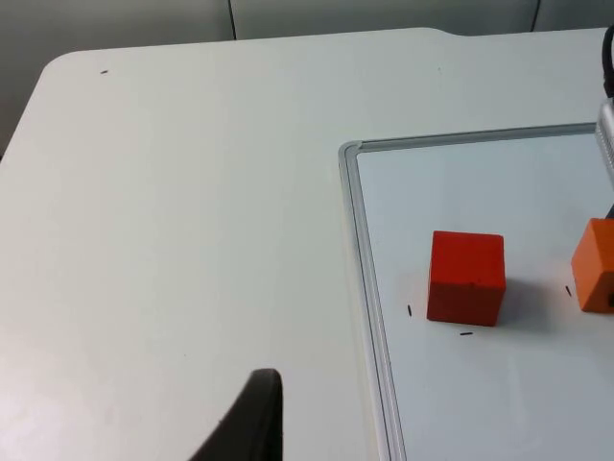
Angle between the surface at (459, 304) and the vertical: 4°
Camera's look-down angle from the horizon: 47°
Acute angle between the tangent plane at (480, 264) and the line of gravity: 89°
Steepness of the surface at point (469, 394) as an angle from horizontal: 0°
